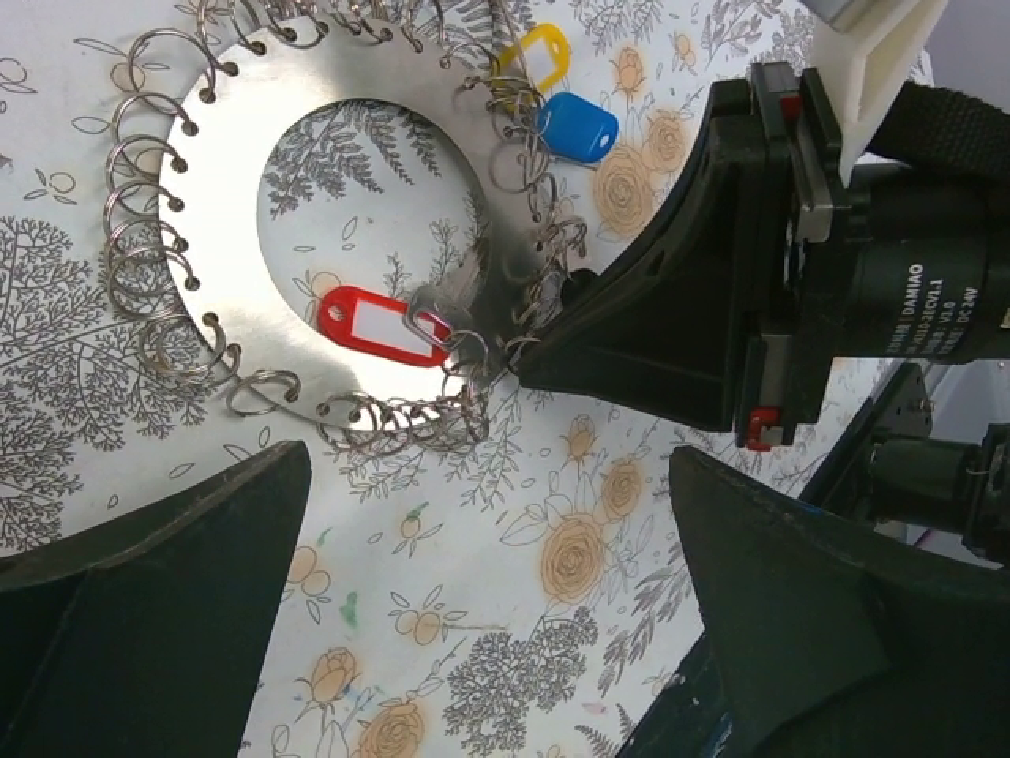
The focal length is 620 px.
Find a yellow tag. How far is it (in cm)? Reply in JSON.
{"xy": [545, 46], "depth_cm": 25.7}
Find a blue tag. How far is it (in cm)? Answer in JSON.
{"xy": [576, 127], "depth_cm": 25.0}
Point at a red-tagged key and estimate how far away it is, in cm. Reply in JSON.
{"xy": [363, 319], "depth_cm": 21.4}
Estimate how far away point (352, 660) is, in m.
0.223
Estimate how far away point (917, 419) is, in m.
0.486
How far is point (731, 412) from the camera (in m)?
0.202
